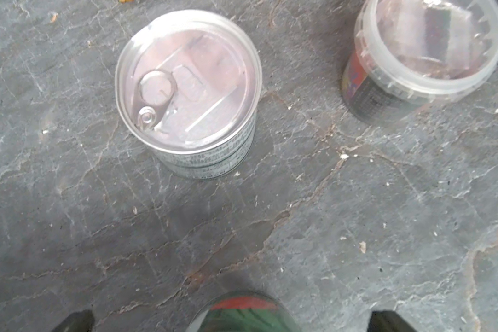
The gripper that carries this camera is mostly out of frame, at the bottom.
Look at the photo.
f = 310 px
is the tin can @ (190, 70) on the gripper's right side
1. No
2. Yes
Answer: 1. No
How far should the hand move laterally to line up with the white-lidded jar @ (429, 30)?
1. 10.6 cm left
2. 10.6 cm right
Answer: 2. 10.6 cm right
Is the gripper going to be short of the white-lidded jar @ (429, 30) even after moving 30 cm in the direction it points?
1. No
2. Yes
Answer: 1. No
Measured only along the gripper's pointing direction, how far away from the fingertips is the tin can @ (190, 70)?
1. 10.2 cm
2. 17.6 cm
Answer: 1. 10.2 cm
